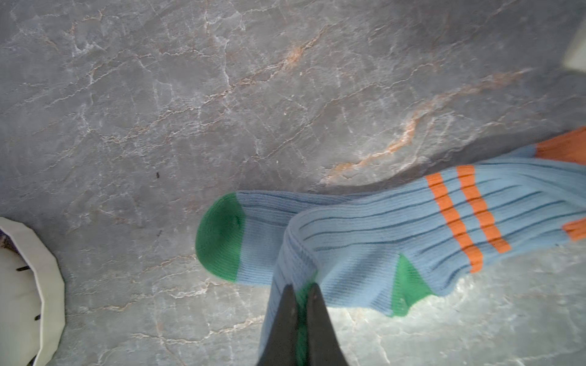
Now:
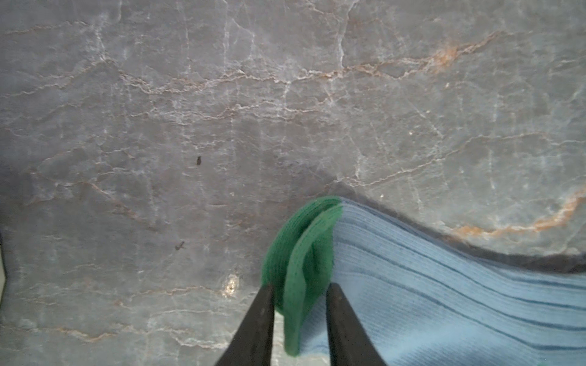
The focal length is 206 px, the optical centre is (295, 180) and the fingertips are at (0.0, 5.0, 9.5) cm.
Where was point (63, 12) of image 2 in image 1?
[61, 110]
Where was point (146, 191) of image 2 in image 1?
[132, 204]
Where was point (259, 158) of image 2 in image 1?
[193, 162]
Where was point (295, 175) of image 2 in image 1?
[218, 165]
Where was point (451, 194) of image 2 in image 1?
[323, 145]
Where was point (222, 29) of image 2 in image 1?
[152, 88]
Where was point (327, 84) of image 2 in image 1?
[223, 100]
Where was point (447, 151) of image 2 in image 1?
[313, 117]
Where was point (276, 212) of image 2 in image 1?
[213, 193]
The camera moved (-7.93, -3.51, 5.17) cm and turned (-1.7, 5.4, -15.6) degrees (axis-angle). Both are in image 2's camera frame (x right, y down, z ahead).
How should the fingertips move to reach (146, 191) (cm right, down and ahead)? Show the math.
In image 1: (132, 204)
Lens distortion: small
Without the rotation = (132, 204) rotated by (1.7, -5.4, 15.6) degrees = (98, 148)
Shift in x = 98 - 146 = -48 px
Pixels from centre = 98 - 295 = -197 px
Depth = (focal length × move right - pixels from centre × move ahead) / shift = (206 × (-7.93) - (-197) × 5.17) / (-48) = (-1633.58 - (-1018.49)) / (-48) = -615.09 / (-48) = 12.8 cm
Right of the camera = (x - centre x) × depth / focal length = (146 - 295) × 12.8 / 206 = -9.3 cm
Down from the camera = (y - centre y) × depth / focal length = (191 - 180) × 12.8 / 206 = 0.7 cm
Offset = (right, down, depth) - fingertips = (-9.3, 0.7, 12.8) - (0.0, 5.0, 9.5) = (-9.3, -4.3, 3.3) cm
Is that point where the fingertips would close? no
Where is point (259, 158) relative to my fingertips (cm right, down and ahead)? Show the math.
In image 1: (193, 162)
Lens distortion: small
Without the rotation = (193, 162) rotated by (1.7, -5.4, 15.6) degrees = (177, 124)
Shift in x = 177 - 259 = -82 px
Pixels from centre = 177 - 295 = -118 px
Depth = (focal length × move right - pixels from centre × move ahead) / shift = (206 × (-7.93) - (-118) × 5.17) / (-82) = (-1633.58 - (-610.06)) / (-82) = -1023.52 / (-82) = 12.5 cm
Right of the camera = (x - centre x) × depth / focal length = (259 - 295) × 12.5 / 206 = -2.2 cm
Down from the camera = (y - centre y) × depth / focal length = (158 - 180) × 12.5 / 206 = -1.3 cm
Offset = (right, down, depth) - fingertips = (-2.2, -1.3, 12.5) - (0.0, 5.0, 9.5) = (-2.2, -6.3, 3.0) cm
Is that point where the fingertips would close? no
